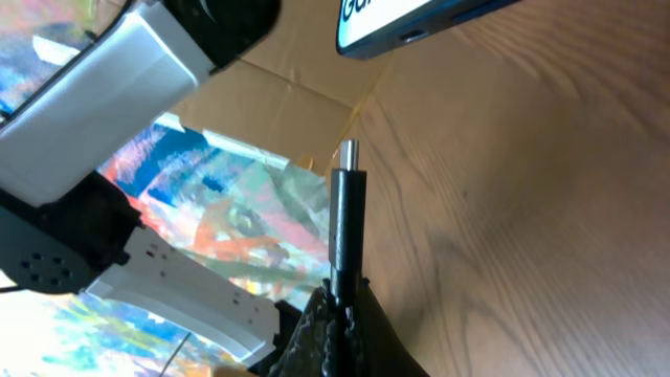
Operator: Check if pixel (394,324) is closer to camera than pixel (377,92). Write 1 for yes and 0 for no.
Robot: 1
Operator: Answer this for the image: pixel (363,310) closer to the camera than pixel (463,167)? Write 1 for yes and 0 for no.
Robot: 1
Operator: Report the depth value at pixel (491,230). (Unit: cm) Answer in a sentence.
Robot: The range from the camera to pixel (491,230) is 35.7 centimeters.
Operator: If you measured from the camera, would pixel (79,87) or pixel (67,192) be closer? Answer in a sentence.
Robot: Depth-wise, of pixel (79,87) and pixel (67,192), the nearer is pixel (79,87).
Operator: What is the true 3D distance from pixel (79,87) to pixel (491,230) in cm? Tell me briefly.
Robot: Straight-line distance, pixel (79,87) to pixel (491,230): 37.3 centimeters.
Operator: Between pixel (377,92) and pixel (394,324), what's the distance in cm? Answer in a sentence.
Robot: A string stretched from pixel (377,92) to pixel (394,324) would measure 51.1 centimeters.
